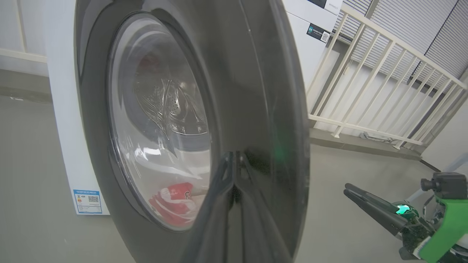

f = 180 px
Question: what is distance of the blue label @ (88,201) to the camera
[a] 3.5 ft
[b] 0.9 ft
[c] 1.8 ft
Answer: [c]

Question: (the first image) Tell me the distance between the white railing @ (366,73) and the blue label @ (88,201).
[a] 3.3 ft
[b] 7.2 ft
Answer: [b]

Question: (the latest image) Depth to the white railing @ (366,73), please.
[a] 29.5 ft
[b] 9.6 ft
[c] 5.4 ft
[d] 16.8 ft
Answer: [c]

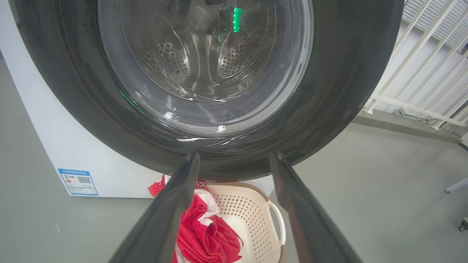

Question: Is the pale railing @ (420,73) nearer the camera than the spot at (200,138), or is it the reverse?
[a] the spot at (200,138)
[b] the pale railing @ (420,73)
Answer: [a]

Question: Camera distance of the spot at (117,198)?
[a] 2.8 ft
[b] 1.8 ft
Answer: [b]

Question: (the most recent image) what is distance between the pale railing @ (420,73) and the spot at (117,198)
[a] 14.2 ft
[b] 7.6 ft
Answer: [b]

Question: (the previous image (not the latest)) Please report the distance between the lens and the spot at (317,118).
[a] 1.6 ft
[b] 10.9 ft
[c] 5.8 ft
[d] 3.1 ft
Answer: [c]

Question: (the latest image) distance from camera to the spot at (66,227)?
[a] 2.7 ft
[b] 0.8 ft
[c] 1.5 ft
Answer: [c]

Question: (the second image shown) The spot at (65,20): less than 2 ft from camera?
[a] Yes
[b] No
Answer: [a]

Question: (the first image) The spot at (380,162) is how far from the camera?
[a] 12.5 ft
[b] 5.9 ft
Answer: [b]

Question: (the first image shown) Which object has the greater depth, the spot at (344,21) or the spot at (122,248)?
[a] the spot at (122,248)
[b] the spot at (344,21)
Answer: [b]

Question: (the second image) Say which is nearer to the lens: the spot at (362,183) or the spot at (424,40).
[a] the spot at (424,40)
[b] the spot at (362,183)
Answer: [b]

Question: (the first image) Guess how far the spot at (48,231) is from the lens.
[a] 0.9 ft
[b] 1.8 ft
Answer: [b]

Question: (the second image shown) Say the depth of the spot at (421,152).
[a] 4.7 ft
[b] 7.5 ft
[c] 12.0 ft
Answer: [a]

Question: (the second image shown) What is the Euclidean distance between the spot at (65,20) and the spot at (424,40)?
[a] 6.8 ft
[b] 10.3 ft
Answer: [a]

